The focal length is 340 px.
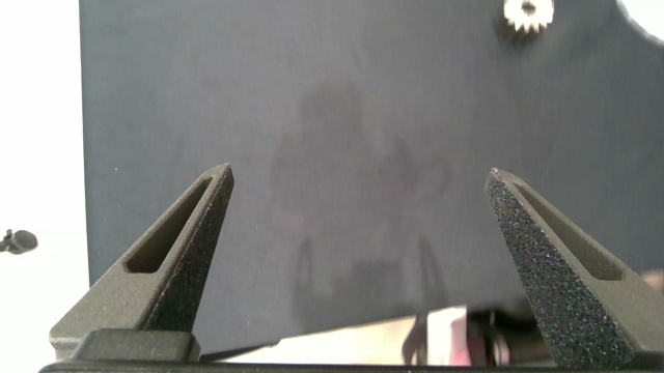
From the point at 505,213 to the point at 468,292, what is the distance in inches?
8.25

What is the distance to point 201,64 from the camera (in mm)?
357

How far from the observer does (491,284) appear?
0.962 ft

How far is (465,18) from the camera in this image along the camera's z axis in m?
0.34

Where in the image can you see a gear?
(528, 12)

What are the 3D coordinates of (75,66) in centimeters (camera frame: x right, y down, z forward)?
(-28.7, -13.4, 37.2)

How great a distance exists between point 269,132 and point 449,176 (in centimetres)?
18.0

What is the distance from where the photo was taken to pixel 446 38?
0.33m

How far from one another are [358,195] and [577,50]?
251 mm

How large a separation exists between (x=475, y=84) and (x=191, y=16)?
1.018ft

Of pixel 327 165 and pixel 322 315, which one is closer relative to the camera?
pixel 322 315

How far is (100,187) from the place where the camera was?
34.3cm

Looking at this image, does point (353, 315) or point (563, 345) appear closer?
point (563, 345)

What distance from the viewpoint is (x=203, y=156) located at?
1.111 feet

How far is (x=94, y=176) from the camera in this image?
34.6cm

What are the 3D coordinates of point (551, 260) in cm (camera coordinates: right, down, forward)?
(5.7, 1.9, 8.7)

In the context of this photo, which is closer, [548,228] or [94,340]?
[94,340]

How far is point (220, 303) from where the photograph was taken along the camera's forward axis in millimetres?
312
